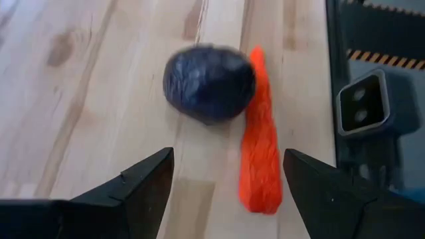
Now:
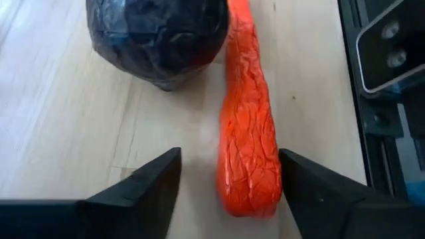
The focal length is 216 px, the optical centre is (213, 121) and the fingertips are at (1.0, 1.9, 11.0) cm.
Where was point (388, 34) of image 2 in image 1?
[357, 97]
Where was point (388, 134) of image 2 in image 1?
[355, 161]
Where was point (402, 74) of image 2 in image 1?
[363, 126]
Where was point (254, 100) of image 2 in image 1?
[268, 138]
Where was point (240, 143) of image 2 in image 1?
[257, 166]
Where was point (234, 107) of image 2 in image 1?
[254, 143]
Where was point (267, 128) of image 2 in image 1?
[275, 157]
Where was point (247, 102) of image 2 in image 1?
[263, 139]
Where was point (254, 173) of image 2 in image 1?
[266, 186]
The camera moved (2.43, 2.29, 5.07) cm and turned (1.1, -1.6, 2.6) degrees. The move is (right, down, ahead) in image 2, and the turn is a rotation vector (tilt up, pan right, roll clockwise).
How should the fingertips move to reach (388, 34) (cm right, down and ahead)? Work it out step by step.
Match in image 1: (357, 97)
Lens distortion: small
Without the rotation = (357, 97) rotated by (-1.1, 1.6, -2.6) degrees = (364, 94)
Disparity in y = 94 - 34 = 60 px
Pixels from centre = 94 - 121 = -27 px
Depth = (focal length * move down - pixels from centre * move ahead) / disparity = (216 * 2.29 - (-27) * 5.07) / 60 = (494.64 - (-136.89)) / 60 = 631.53 / 60 = 10.5 cm
Right of the camera = (x - centre x) * depth / focal length = (388 - 213) * 10.5 / 216 = 8.5 cm
Down from the camera = (y - centre y) * depth / focal length = (34 - 121) * 10.5 / 216 = -4.2 cm
From the fingertips = (right, down, depth) - fingertips = (8.5, -4.2, 10.5) - (1.0, 1.9, 11.0) = (7.5, -6.1, -0.5) cm
Between the fingers? no
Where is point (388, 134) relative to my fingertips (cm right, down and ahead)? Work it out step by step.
Match in image 1: (355, 161)
Lens distortion: small
Without the rotation = (355, 161) rotated by (-1.1, 1.6, -2.6) degrees = (366, 159)
Disparity in y = 159 - 134 = 25 px
Pixels from centre = 159 - 121 = 38 px
Depth = (focal length * move down - pixels from centre * move ahead) / disparity = (216 * 2.29 - 38 * 5.07) / 25 = (494.64 - 192.66) / 25 = 301.98 / 25 = 12.1 cm
Right of the camera = (x - centre x) * depth / focal length = (388 - 213) * 12.1 / 216 = 9.8 cm
Down from the camera = (y - centre y) * depth / focal length = (134 - 121) * 12.1 / 216 = 0.7 cm
From the fingertips = (right, down, depth) - fingertips = (9.8, 0.7, 12.1) - (1.0, 1.9, 11.0) = (8.8, -1.2, 1.1) cm
Between the fingers? no
